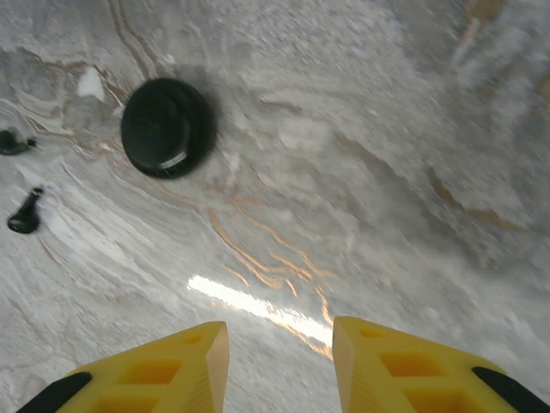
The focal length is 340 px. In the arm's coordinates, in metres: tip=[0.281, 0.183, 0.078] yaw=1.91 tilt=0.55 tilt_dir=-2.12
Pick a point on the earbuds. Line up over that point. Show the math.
Earbuds: pixel (9, 142)
Spot straight below the gripper: (329, 279)
Offset right in the image ≈ -0.211 m
Offset up in the image ≈ 0.075 m
Image right, in the arm's axes = (cos(yaw), sin(yaw)) = (cos(1.91), sin(1.91)) = (-0.333, 0.943)
Image up, in the arm's axes = (-sin(yaw), cos(yaw)) = (-0.943, -0.333)
Move = offset right × image right + offset up × image up = -0.211 × (-0.333, 0.943) + 0.075 × (-0.943, -0.333) = (0.000, -0.224) m
Goal = tip + move = (0.281, 0.183) + (0.000, -0.224) = (0.281, -0.041) m
Distance to move = √(0.000² + (-0.224)²) = 0.224 m
Lined up before moving (within 0.02 m)? 0.224 ≥ 0.02, so no
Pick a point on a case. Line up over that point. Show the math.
Case: pixel (166, 127)
Spot straight below the gripper: (329, 279)
Offset right in the image ≈ -0.073 m
Offset up in the image ≈ 0.070 m
Image right, in the arm's axes = (cos(yaw), sin(yaw)) = (cos(1.91), sin(1.91)) = (-0.333, 0.943)
Image up, in the arm's axes = (-sin(yaw), cos(yaw)) = (-0.943, -0.333)
Move = offset right × image right + offset up × image up = -0.073 × (-0.333, 0.943) + 0.070 × (-0.943, -0.333) = (-0.042, -0.092) m
Goal = tip + move = (0.281, 0.183) + (-0.042, -0.092) = (0.239, 0.091) m
Distance to move = √((-0.042)² + (-0.092)²) = 0.101 m
Lined up before moving (within 0.02 m)? 0.101 ≥ 0.02, so no
